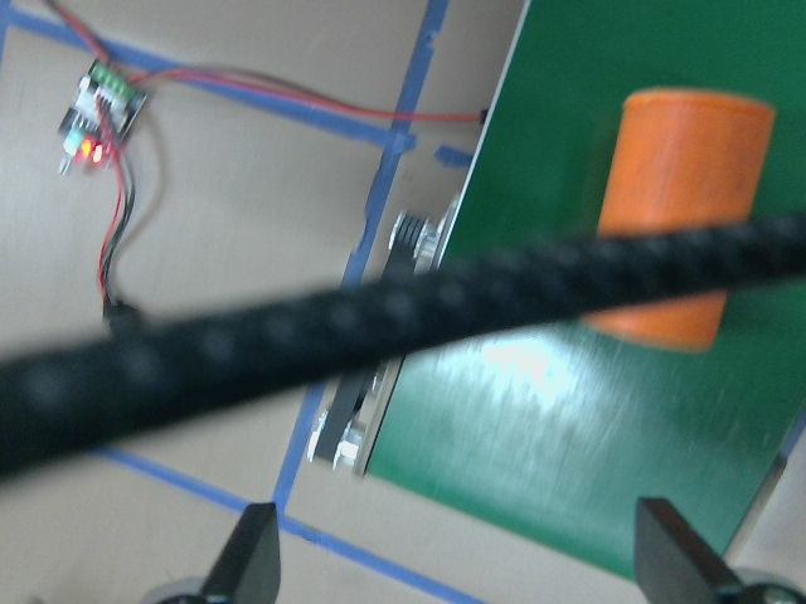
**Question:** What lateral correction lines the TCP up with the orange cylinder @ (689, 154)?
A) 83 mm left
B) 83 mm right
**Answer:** B

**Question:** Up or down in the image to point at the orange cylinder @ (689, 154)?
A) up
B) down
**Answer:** A

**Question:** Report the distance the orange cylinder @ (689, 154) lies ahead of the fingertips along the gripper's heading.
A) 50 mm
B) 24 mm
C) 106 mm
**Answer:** A

